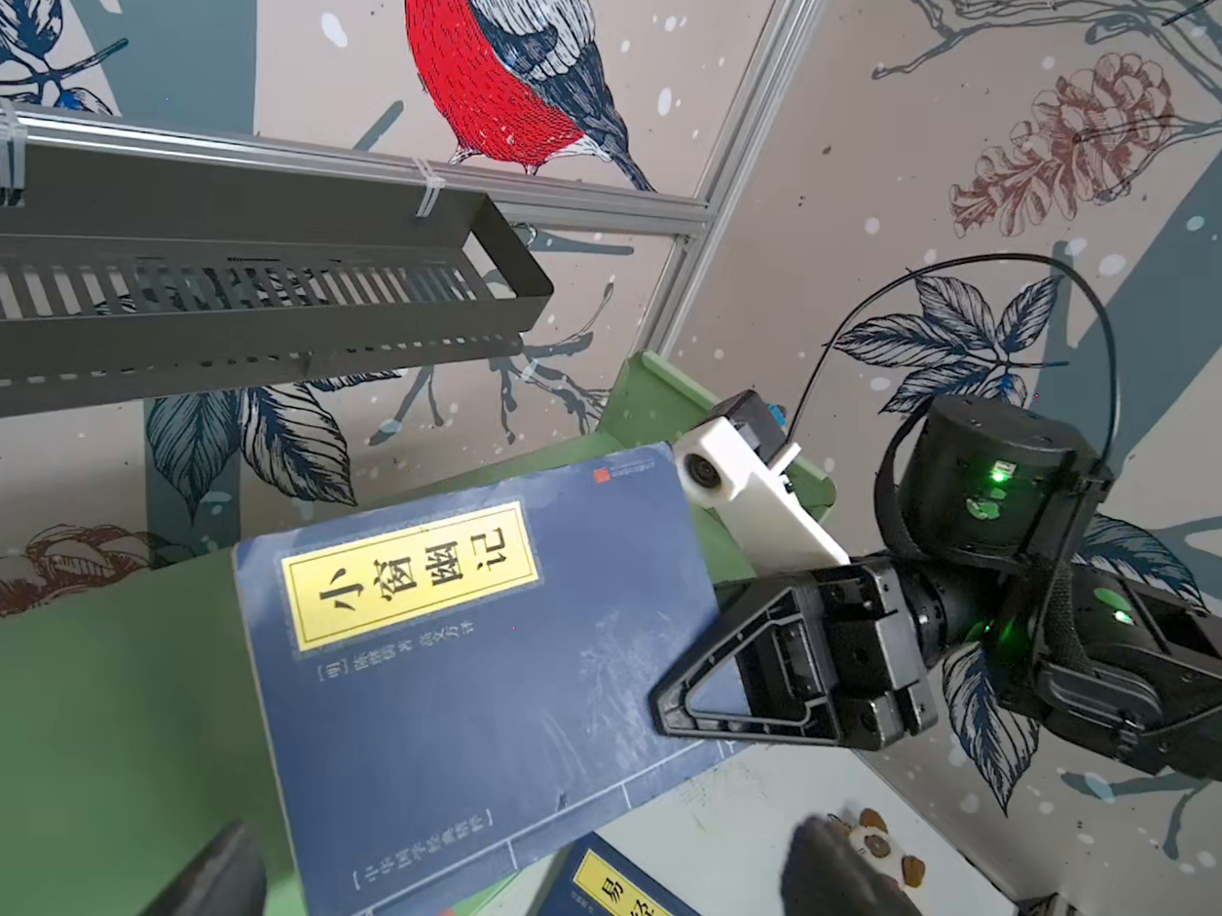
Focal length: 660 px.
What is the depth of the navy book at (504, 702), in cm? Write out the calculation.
Actual span ≈ 15.3 cm
Edges: (274, 757), (671, 664)
Span in pixels = √((671 - 274)² + (757 - 664)²) = 408 px
Depth = focal length · actual span / span in pixels = 660 · 15.3 / 408 = 24.8 cm
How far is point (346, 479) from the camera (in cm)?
74.5
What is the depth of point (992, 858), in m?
0.759
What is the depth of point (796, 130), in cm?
76.4
